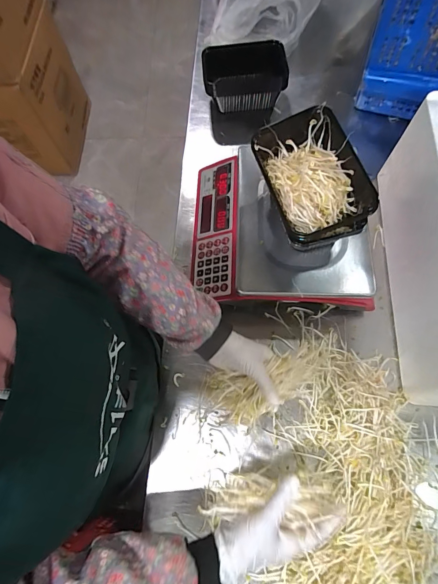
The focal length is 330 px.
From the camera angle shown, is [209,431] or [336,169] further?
[209,431]

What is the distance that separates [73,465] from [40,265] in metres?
0.17

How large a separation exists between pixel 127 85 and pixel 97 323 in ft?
6.78

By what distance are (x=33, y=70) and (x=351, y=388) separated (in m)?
1.61

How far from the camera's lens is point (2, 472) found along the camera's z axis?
228 millimetres

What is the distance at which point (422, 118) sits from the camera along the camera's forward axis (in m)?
0.56

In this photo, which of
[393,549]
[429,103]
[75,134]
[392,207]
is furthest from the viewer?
[75,134]

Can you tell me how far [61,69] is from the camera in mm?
1523

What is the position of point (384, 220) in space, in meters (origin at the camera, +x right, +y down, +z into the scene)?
(0.331, -0.143, 0.664)

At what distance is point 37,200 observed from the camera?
295 mm

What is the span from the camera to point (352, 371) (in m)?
0.57

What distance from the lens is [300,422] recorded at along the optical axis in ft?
1.81

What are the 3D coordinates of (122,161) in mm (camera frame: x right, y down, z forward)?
(-505, -686, 1752)

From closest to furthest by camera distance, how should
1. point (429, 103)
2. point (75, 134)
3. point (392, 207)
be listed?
1. point (429, 103)
2. point (392, 207)
3. point (75, 134)

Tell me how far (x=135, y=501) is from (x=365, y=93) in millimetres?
973

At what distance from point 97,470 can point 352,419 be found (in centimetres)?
40.1

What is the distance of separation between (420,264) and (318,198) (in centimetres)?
22.3

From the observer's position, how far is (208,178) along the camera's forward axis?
67.4 cm

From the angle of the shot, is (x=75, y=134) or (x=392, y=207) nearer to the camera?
(x=392, y=207)

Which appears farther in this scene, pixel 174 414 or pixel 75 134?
pixel 75 134

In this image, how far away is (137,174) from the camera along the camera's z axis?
172.6cm

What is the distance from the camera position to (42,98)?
1390mm

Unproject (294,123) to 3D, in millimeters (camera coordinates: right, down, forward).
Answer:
(114, -255, 503)
